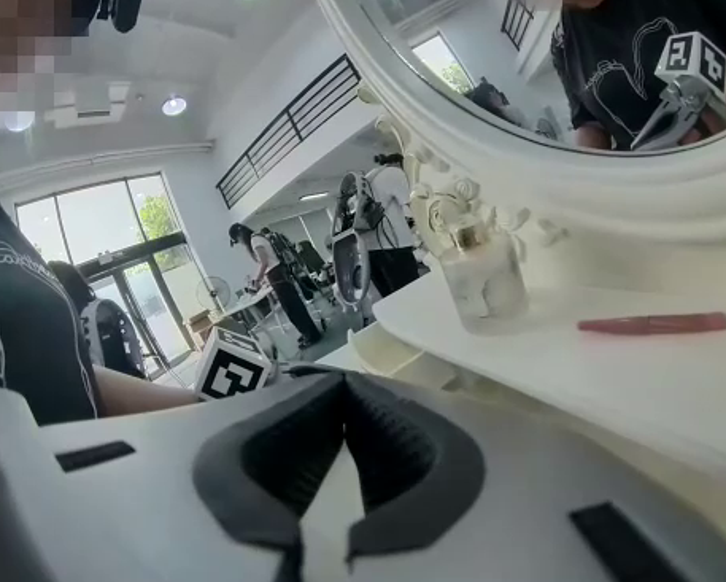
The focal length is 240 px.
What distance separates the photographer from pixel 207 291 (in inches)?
186.10

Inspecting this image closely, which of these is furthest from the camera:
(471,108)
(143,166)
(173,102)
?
(143,166)

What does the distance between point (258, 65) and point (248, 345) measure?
558.5 cm

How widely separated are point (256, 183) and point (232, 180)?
0.87 meters

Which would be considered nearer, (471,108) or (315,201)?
(471,108)

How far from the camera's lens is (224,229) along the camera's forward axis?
5075mm

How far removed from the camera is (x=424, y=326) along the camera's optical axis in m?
0.28

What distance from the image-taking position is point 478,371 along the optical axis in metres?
0.18

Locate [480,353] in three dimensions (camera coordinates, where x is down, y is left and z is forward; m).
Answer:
(0.054, -0.098, 0.192)

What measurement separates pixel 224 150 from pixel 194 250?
2.47 metres

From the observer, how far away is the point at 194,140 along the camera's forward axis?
4.24 metres

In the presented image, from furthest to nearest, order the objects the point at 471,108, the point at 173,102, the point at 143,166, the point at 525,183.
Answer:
1. the point at 143,166
2. the point at 173,102
3. the point at 471,108
4. the point at 525,183

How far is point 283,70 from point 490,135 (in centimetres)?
501.9

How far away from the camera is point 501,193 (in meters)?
0.21

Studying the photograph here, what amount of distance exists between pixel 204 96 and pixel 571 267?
641.1 centimetres

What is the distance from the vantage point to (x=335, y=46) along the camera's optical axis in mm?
2635

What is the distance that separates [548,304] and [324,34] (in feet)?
15.81

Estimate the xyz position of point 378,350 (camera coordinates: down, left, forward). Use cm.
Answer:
(8.3, -2.2, 33.6)

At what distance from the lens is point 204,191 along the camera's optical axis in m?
4.76

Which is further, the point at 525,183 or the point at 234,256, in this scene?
the point at 234,256

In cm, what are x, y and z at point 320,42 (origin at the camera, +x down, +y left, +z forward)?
(-404.3, 64.8, 265.6)

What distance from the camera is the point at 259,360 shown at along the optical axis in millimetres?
230

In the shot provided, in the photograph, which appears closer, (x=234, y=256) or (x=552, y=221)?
(x=552, y=221)
